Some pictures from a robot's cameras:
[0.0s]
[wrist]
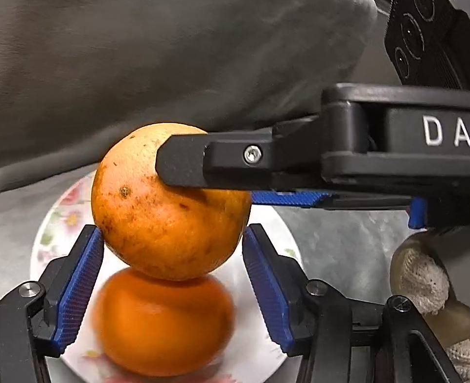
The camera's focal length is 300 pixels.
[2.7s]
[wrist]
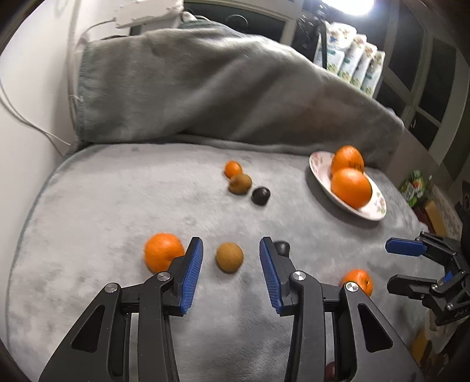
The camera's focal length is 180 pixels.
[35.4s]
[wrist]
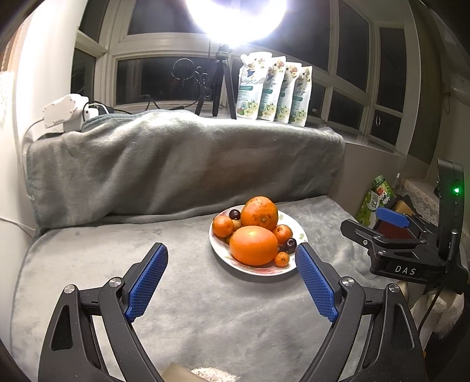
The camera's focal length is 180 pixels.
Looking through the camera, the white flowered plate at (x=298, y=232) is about 0.328 m away.
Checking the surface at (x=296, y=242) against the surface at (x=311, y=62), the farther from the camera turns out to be the surface at (x=311, y=62).
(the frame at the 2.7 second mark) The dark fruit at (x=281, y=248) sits 0.168 m from the camera.
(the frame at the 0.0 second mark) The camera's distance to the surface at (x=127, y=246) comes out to 0.111 m.
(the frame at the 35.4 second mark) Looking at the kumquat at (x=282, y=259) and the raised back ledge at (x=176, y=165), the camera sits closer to the kumquat.
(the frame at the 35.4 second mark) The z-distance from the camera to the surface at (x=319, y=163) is 0.450 m.
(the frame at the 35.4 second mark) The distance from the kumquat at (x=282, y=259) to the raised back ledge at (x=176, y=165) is 0.248 m.
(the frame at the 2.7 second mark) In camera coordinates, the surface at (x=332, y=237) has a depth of 0.210 m.
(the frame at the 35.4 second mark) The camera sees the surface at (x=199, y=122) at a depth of 0.312 m.
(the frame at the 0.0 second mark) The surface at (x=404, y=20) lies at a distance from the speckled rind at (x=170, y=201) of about 0.134 m.
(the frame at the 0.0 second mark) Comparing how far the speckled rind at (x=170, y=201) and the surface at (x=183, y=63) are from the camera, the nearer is the speckled rind at (x=170, y=201).
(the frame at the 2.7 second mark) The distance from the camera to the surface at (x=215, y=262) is 0.163 m.
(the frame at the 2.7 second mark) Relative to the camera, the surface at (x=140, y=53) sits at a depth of 0.184 m.
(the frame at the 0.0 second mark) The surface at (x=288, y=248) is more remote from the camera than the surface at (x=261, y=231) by 0.101 m.
